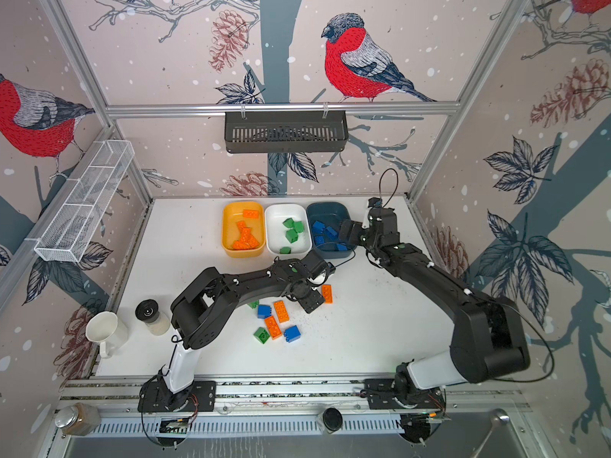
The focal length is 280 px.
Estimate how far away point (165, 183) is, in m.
1.22
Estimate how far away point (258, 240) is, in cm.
108.0
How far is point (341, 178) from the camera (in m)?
1.22
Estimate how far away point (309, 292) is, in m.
0.79
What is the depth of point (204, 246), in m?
1.07
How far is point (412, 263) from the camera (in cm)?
59.2
